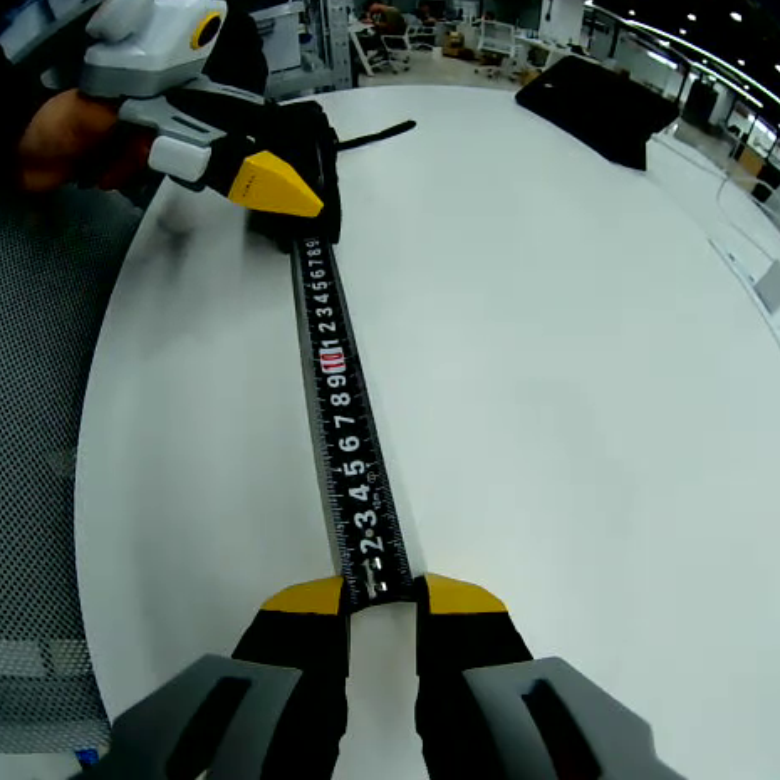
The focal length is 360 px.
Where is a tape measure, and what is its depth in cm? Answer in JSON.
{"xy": [353, 477], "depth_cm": 12.0}
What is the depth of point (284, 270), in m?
0.198
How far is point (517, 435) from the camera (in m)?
0.150
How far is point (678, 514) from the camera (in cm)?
12.8
